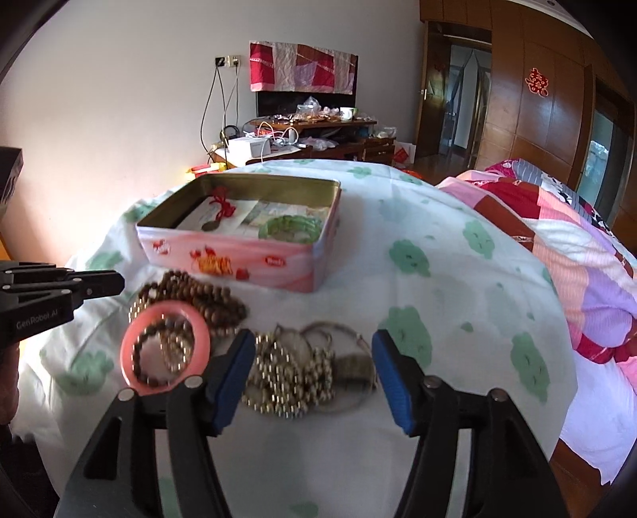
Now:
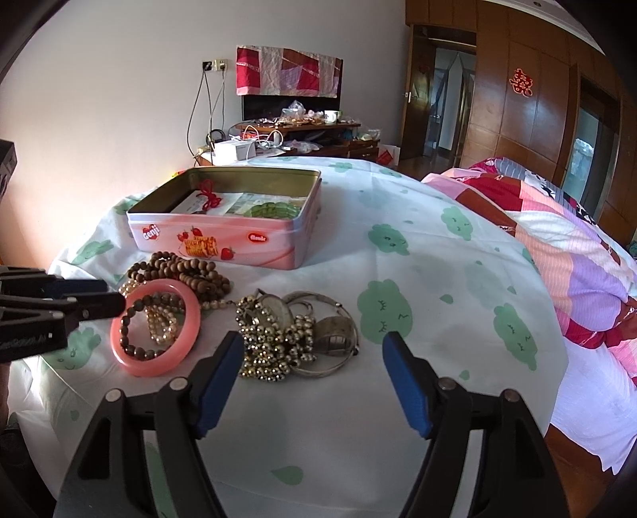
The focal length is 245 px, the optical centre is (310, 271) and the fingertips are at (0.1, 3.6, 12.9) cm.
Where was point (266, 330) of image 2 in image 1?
[285, 370]
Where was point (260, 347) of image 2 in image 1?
[279, 385]
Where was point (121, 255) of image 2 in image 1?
[131, 270]
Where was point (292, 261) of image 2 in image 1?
[311, 284]
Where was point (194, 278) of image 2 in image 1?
[208, 306]
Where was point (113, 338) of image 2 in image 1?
[123, 360]
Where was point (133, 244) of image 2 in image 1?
[143, 256]
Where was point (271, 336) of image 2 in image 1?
[290, 376]
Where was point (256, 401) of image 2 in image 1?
[274, 436]
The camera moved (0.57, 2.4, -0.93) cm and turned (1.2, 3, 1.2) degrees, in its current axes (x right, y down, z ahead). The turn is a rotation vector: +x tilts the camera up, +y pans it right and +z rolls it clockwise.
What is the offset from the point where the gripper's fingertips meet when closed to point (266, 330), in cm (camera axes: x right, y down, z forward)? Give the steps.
Match in image 1: (285, 370)
Lens distortion: too large to triangulate
Estimated depth ≈ 13.2 cm
Right of the camera = (x - centre x) * depth / focal length = (266 - 310) * 13.2 / 245 = -2.4 cm
Down from the camera = (y - centre y) * depth / focal length = (330 - 271) * 13.2 / 245 = 3.2 cm
From the fingertips = (right, down, depth) - fingertips = (-2.4, 3.2, 13.2) - (0.1, 3.6, 12.9) = (-2.5, -0.4, 0.3) cm
Would the fingertips close on that exact spot? maybe
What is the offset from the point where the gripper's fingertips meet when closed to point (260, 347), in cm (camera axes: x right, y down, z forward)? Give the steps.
Match in image 1: (279, 385)
Lens distortion: too large to triangulate
Estimated depth ≈ 13.1 cm
Right of the camera ≈ -2.8 cm
Down from the camera ≈ 4.3 cm
From the fingertips = (right, down, depth) - fingertips = (-2.8, 4.3, 13.1) - (0.1, 3.6, 12.9) = (-2.9, 0.7, 0.2) cm
Would the fingertips close on that exact spot? maybe
